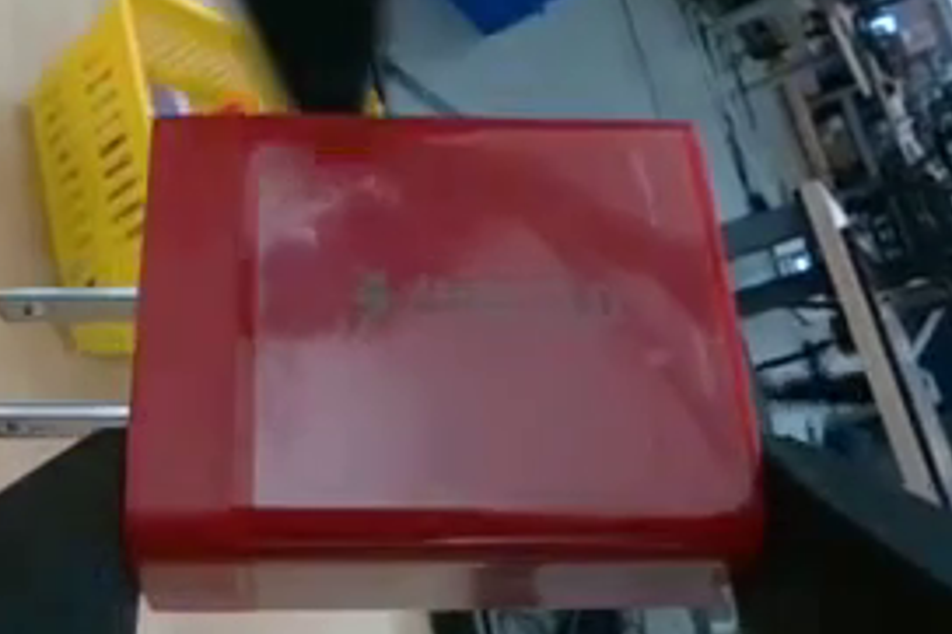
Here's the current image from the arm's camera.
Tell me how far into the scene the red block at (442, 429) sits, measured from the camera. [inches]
3.8 in, roughly.

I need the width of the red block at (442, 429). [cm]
My estimate is 5.3 cm.

